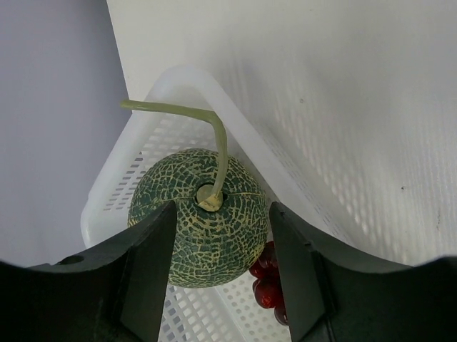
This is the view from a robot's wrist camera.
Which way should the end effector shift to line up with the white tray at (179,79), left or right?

left

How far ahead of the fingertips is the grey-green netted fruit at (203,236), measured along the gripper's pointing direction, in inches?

0.3 in

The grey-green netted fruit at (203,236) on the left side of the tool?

yep

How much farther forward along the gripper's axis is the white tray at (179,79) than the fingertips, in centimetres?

8.9 cm

